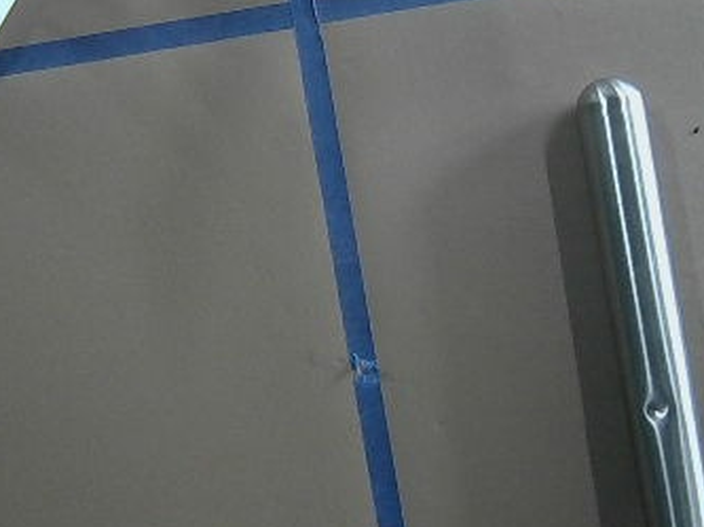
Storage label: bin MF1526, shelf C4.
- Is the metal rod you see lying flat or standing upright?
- It is lying flat on the surface.
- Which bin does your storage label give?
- The label gives bin MF1526.
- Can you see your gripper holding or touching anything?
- No, none of my gripper is visible in this view, and I can't see it holding or touching anything.
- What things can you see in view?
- I can see a shiny metal rod with a rounded end and strips of blue tape on a brownish-grey surface.
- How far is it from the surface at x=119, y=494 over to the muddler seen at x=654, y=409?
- 19.7 cm.
